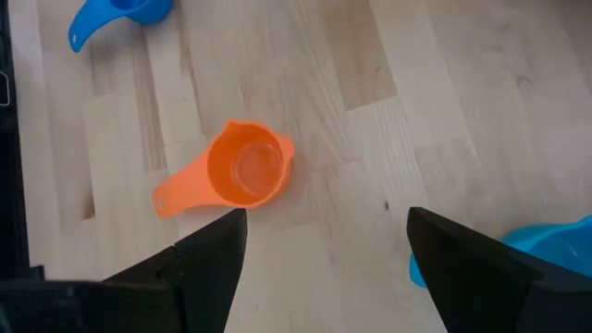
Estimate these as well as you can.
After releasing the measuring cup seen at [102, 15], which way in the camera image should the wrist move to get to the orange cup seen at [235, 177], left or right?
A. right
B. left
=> A.
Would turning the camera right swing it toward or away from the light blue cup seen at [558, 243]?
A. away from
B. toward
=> B.
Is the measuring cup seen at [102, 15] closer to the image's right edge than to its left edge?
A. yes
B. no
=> B.
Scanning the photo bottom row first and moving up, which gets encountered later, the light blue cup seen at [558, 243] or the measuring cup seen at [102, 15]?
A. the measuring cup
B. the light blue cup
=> A.
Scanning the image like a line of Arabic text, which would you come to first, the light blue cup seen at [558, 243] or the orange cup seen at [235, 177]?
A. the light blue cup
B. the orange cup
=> A.
